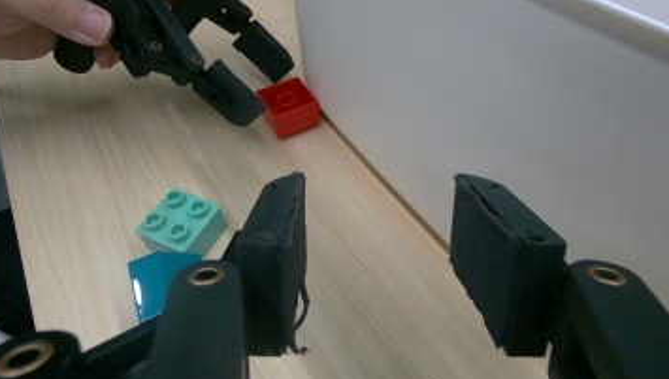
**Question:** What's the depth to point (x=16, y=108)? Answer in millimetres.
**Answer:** 303 mm

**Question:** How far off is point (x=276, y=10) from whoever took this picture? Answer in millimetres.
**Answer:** 385 mm

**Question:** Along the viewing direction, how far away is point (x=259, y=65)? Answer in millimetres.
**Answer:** 284 mm

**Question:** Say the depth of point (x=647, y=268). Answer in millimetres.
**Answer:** 120 mm

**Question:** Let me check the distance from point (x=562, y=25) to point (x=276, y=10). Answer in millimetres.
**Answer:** 334 mm

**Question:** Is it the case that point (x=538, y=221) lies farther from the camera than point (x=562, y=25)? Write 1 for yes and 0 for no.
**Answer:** 0

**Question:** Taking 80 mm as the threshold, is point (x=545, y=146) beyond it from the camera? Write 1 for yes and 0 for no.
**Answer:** 1

